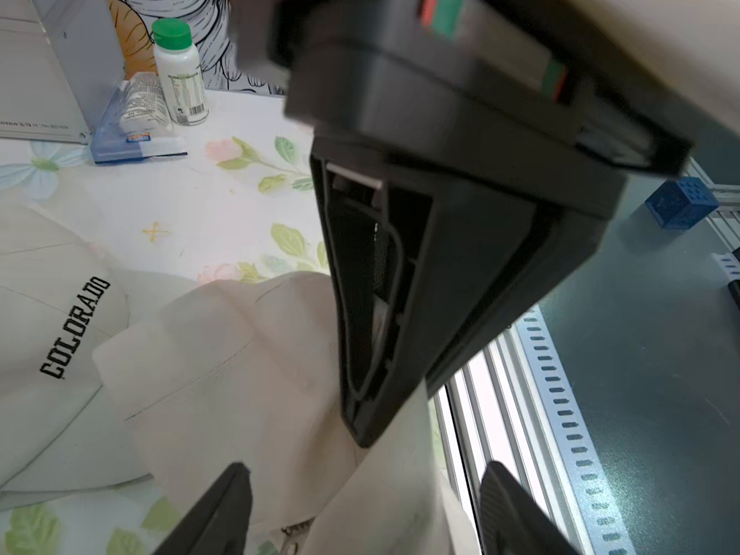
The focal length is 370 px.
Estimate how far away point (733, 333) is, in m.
0.477
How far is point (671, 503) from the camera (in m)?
0.348
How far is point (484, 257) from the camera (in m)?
0.076
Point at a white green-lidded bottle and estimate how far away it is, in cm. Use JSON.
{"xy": [176, 53], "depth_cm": 42.9}
